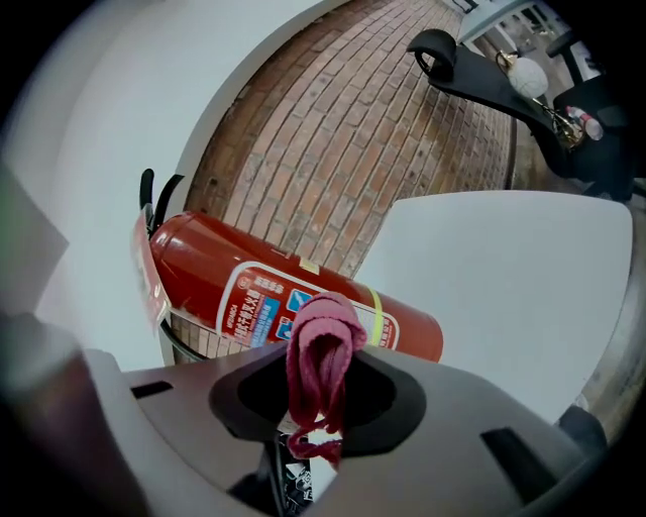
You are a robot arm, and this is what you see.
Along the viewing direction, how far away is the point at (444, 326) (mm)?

Roughly 200 mm.

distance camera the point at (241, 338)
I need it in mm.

Roughly 126 mm.

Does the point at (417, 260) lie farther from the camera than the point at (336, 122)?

No.

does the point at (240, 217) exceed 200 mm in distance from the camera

Yes.

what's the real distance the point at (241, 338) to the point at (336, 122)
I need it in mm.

Roughly 651 mm.

